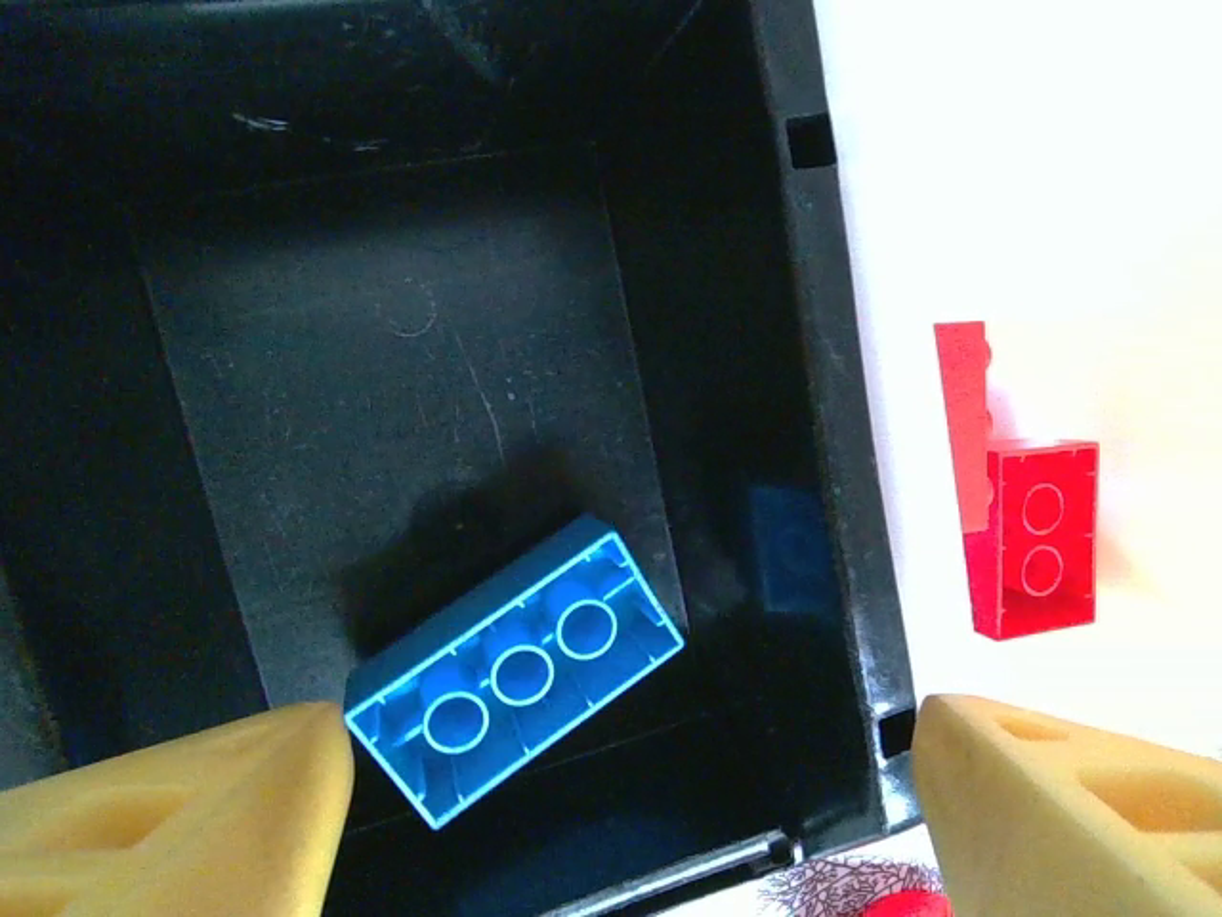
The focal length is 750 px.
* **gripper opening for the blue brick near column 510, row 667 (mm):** 36
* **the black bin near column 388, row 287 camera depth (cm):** 15.8
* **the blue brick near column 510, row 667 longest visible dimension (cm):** 6.3
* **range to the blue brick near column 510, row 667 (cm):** 15.4
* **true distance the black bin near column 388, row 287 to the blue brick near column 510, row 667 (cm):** 8.4
